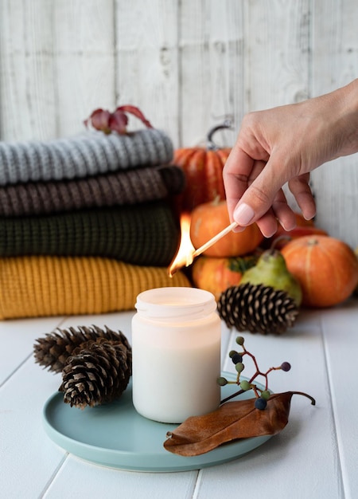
(1) Pick the farther one: the small pine cone seen at [68, 343] or the teal ceramic plate.
Solution: I'd go with the small pine cone.
(2) Pick the farther one: the green gourd or the red autumn leaf seen at [231, 425].
Solution: I'd go with the green gourd.
(3) Pick the farther one: the white candle seen at [175, 354] or pixel [44, 43].
Solution: I'd go with pixel [44, 43].
(4) Pick the farther one: pixel [53, 209] or pixel [116, 403].
Solution: I'd go with pixel [53, 209].
(5) What's the distance from my viewpoint to pixel [25, 376]?
Solution: Depth: 866 mm.
(6) Give the 3D distance separating the small pine cone seen at [68, 343] and the teal ceramic plate seen at [130, 436].
Solution: roughly 149 mm
(7) How long would a straight line from the white candle seen at [175, 354] to pixel [25, 376] be?
Solution: Roughly 208 mm in a straight line.
